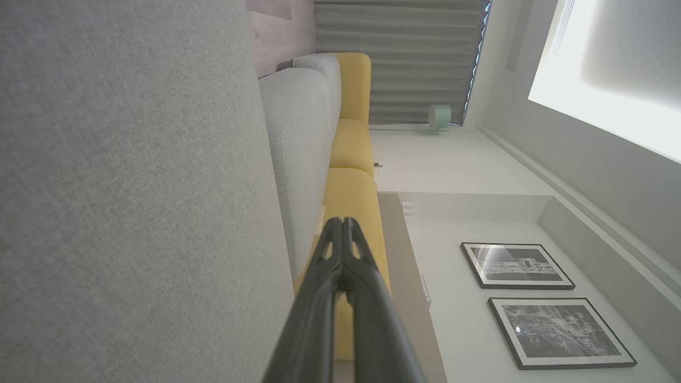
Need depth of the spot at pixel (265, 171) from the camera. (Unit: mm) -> about 377 millimeters
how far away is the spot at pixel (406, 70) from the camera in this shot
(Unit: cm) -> about 344.4 centimeters
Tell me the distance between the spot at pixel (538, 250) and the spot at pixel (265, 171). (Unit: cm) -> about 225.3 centimeters
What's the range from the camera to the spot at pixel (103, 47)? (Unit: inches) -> about 4.8 inches
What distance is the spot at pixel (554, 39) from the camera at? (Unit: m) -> about 2.343 meters
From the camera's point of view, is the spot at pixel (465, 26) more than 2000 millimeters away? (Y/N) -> Y
